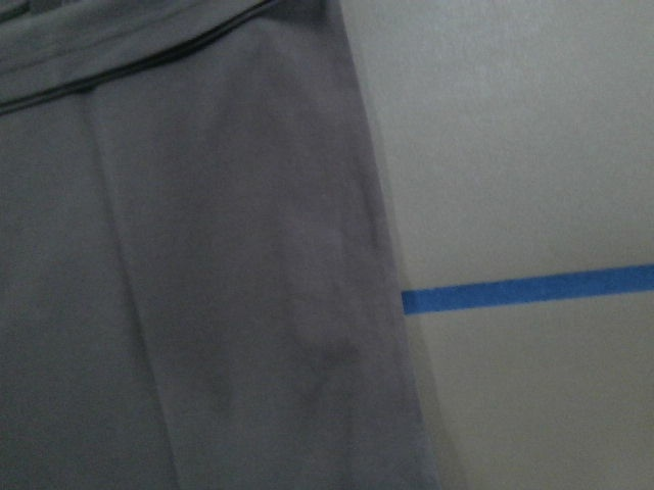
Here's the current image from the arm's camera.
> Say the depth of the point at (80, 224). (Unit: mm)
221 mm
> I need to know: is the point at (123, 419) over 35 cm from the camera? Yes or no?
no
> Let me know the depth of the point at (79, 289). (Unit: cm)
21.8 cm
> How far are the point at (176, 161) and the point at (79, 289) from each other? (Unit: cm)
7.4 cm
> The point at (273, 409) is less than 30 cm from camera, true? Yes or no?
yes
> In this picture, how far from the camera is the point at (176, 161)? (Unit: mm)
215 mm
